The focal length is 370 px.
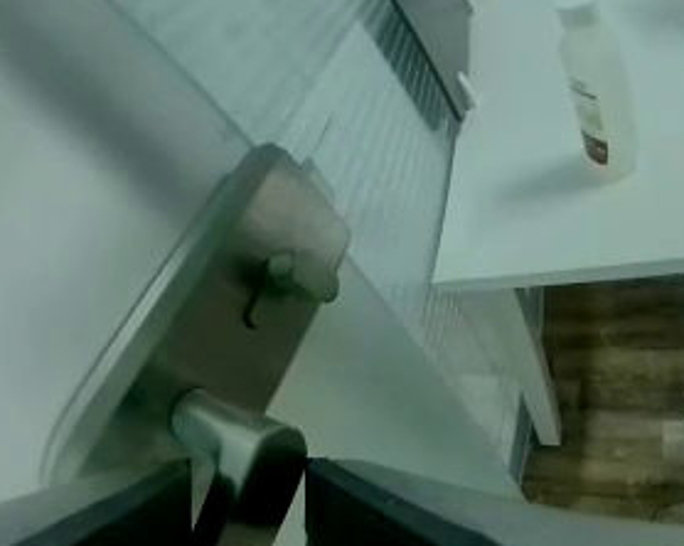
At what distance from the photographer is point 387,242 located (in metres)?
0.417

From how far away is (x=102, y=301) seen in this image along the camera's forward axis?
0.182 m

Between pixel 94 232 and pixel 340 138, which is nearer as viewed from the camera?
pixel 94 232

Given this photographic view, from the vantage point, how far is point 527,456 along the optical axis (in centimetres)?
90.8

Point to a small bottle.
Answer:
[589, 79]

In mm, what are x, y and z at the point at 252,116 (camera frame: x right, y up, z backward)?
(-67, 126, -278)

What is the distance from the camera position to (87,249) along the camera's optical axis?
0.178m

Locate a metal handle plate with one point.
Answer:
(254, 249)

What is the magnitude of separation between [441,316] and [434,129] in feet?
0.972

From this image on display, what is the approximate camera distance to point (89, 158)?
18.3cm

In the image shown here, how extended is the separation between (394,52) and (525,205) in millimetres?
293

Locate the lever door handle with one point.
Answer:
[242, 485]

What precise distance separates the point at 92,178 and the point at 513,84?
675 millimetres

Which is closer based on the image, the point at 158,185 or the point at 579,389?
the point at 158,185

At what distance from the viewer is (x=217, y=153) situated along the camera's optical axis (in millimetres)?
262

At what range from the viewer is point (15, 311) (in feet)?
0.468

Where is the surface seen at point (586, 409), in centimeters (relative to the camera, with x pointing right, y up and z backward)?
(64.8, -34.1, -89.9)

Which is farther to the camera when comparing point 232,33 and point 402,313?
point 402,313

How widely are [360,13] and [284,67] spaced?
236 mm

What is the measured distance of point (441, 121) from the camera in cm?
62.3
